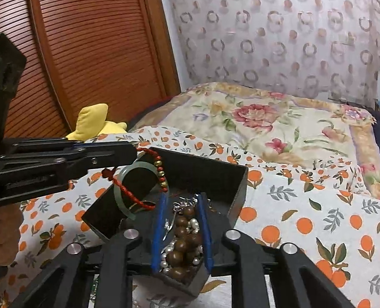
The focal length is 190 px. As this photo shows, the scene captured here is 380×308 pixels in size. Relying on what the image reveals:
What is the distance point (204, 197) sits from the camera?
114 millimetres

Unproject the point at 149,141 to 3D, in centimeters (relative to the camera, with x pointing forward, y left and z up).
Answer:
(60.3, 13.2, 4.1)

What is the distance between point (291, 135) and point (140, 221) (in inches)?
33.03

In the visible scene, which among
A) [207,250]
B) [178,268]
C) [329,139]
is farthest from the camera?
[329,139]

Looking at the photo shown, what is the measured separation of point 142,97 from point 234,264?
1.19m

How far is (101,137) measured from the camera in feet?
1.38

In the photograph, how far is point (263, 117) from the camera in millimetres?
930

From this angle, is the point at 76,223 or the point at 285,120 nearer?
the point at 76,223

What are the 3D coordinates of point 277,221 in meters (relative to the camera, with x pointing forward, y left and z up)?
(0.184, -0.098, -0.075)

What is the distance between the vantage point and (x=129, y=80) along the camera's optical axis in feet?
3.32

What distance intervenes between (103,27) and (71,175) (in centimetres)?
102.4

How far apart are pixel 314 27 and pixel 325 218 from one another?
1.85 metres

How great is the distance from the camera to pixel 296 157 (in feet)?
2.10

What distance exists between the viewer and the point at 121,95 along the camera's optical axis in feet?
3.24

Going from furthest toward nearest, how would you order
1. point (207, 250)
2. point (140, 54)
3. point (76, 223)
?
1. point (140, 54)
2. point (76, 223)
3. point (207, 250)

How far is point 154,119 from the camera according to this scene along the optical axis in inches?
38.90

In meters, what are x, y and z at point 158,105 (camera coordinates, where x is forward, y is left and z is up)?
(1.173, 0.202, 0.316)

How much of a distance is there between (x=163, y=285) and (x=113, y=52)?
41.90 inches

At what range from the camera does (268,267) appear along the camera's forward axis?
6.4cm

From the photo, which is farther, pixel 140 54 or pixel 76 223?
pixel 140 54

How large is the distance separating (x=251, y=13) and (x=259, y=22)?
123 mm

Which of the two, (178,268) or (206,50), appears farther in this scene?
(206,50)

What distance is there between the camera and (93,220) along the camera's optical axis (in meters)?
0.17
